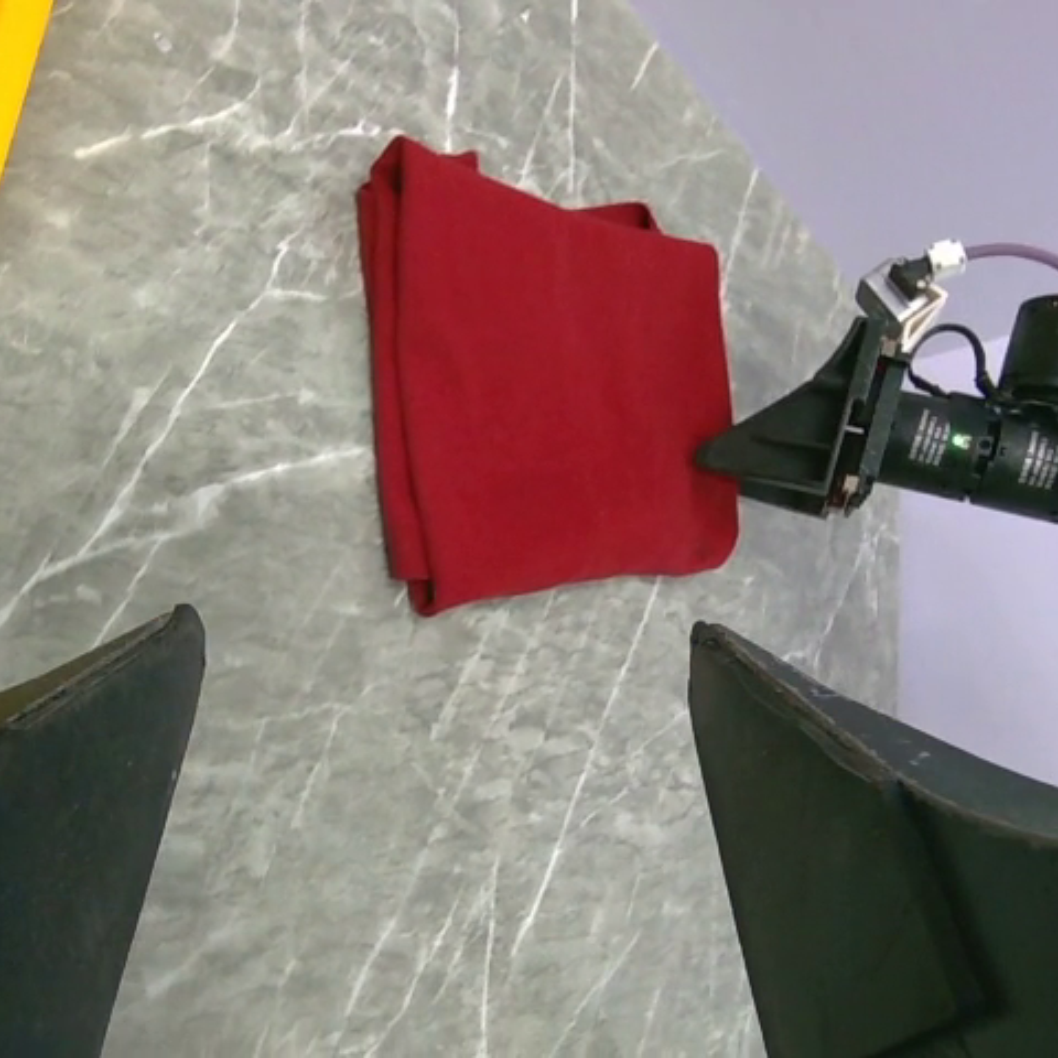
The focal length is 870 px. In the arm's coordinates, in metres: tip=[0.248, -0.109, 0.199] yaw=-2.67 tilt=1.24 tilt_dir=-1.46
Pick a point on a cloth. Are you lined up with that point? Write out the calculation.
Cloth: at (552, 380)
Spot straight below the gripper: (34, 665)
Error right in the picture: about 0.230 m
Error up in the picture: about 0.159 m
Picture right, in the arm's axes = (cos(yaw), sin(yaw)) = (cos(-2.67), sin(-2.67)) = (-0.891, -0.454)
Picture up, in the arm's axes = (-sin(yaw), cos(yaw)) = (0.454, -0.891)
Move = error right * picture right + error up * picture up = 0.230 * (-0.891, -0.454) + 0.159 * (0.454, -0.891) = (-0.133, -0.246) m
New position = tip + move = (0.248, -0.109) + (-0.133, -0.246) = (0.115, -0.355) m
Distance to move = sqrt((-0.133)^2 + (-0.246)^2) = 0.280 m
Lined up (within 0.02 m)? 0.280 >= 0.02, so no
